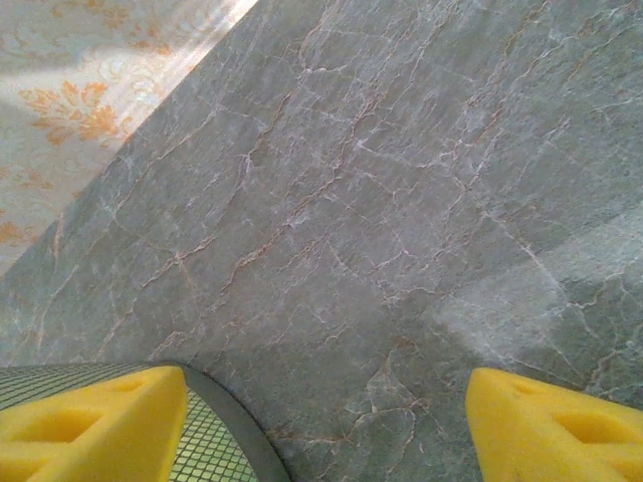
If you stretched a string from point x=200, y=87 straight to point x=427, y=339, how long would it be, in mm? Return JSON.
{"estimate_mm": 195}
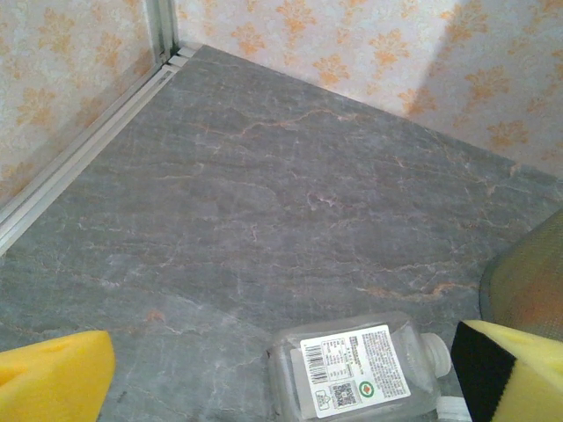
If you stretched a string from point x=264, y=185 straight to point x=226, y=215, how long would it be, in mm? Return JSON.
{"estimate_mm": 67}
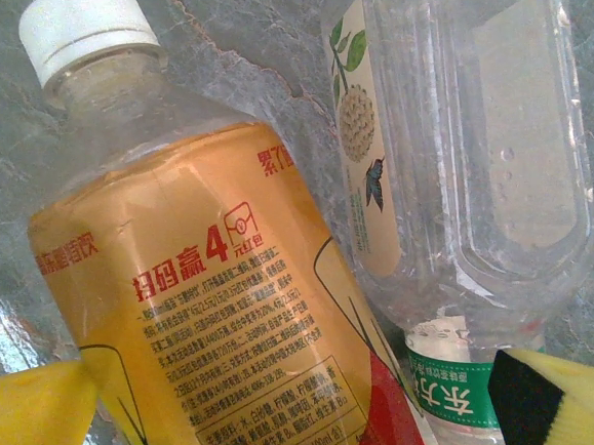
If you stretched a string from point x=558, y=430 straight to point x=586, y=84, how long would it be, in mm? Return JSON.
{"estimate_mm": 167}
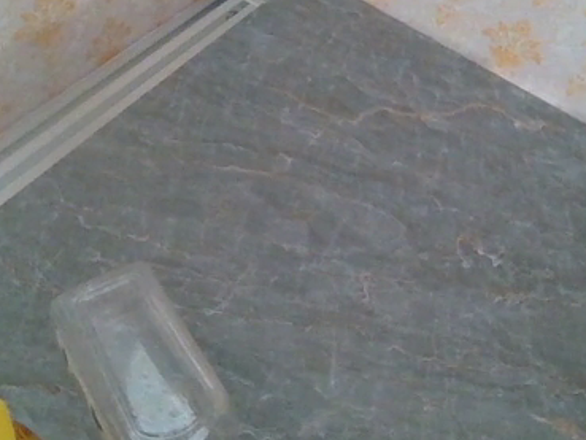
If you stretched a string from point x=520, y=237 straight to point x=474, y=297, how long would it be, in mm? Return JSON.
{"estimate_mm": 78}
